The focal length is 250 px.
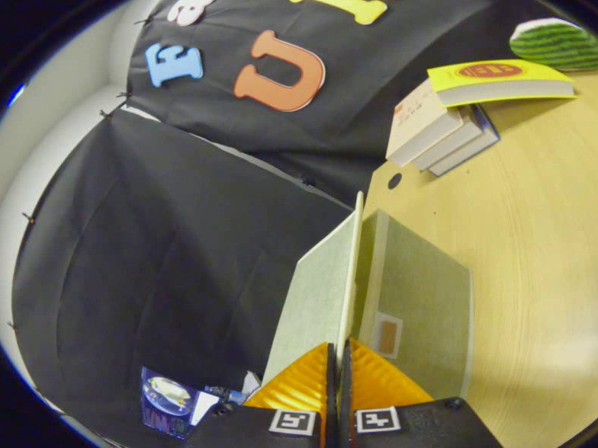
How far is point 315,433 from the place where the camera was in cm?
5.0

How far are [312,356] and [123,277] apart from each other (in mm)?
1040

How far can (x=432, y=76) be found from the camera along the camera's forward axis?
0.358 meters

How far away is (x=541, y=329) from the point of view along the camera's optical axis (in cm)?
13.0

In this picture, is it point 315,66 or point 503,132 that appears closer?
point 503,132

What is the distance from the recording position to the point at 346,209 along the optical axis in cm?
107.8

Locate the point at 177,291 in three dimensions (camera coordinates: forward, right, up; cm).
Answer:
(87.9, -49.3, -28.8)

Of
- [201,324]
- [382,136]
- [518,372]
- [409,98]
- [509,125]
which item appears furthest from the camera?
[201,324]

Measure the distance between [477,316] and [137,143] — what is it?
4.450ft

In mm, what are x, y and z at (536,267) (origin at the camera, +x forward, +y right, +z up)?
(173, 252, -47)

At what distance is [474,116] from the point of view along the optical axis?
327 mm

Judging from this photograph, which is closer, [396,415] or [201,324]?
[396,415]

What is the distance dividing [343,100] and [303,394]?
2.609ft

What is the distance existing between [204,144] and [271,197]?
0.421m

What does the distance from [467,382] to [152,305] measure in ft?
3.408

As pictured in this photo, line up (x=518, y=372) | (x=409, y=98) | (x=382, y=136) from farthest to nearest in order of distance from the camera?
(x=382, y=136) > (x=409, y=98) > (x=518, y=372)

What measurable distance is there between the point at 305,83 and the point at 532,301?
81.3 centimetres

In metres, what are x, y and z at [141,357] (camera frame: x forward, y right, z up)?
(0.750, -0.702, -0.604)

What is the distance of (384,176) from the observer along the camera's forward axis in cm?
74.8

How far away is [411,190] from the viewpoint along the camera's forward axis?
1.773 feet

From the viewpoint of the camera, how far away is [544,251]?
17.1 cm

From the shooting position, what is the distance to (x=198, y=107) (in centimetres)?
89.1
